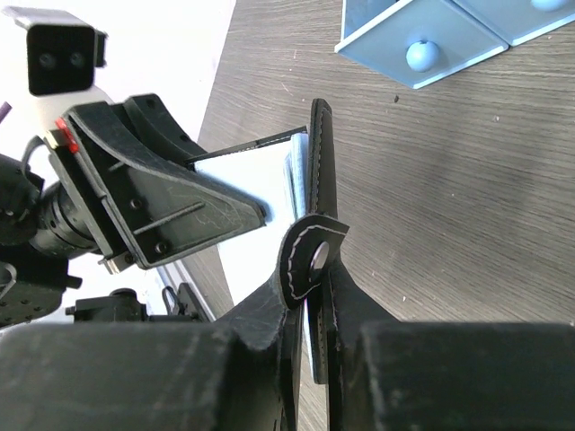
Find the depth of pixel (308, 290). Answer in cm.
10.1 cm
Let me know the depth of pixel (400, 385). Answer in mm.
31 mm
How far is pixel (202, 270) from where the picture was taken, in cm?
56.8 cm
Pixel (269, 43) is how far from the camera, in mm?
497 mm
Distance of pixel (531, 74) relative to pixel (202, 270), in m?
0.470 m
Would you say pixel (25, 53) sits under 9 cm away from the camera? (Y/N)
N
